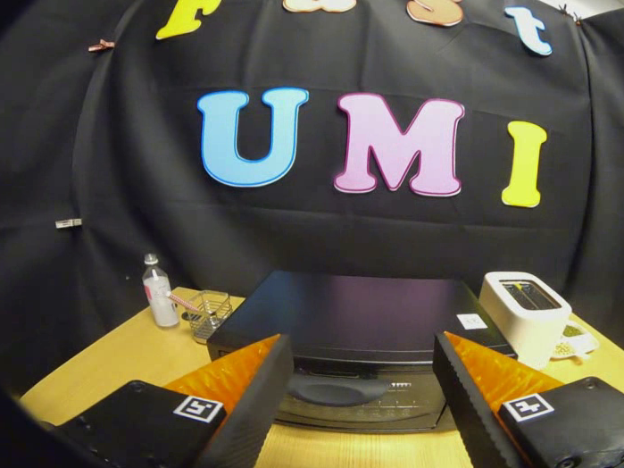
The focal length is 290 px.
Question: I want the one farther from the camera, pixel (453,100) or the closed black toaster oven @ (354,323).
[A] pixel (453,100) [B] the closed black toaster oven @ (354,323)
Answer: [A]

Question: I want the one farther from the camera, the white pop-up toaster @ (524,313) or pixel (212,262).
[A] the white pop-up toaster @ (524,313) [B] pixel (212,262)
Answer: [B]

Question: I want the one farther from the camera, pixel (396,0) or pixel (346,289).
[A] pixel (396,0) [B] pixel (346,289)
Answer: [A]

